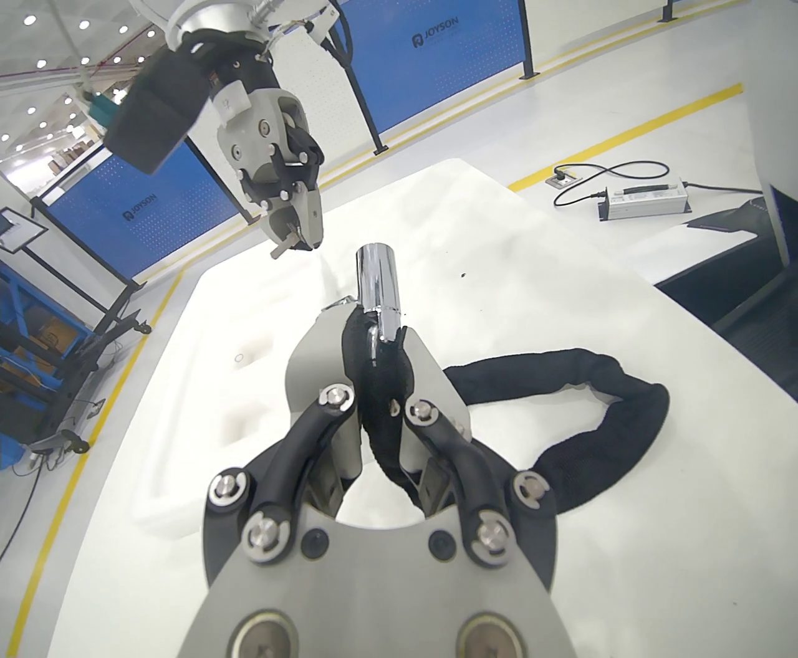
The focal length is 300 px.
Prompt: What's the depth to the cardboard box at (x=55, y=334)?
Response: About 2224 mm.

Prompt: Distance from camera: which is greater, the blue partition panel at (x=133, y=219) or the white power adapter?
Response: the blue partition panel

